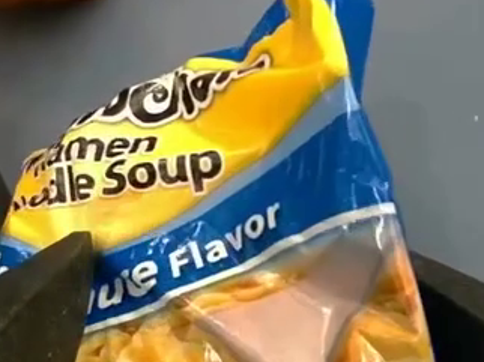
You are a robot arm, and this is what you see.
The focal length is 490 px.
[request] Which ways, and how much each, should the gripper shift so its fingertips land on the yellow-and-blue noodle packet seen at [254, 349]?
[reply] right 0.1 cm, down 0.1 cm, back 2.8 cm
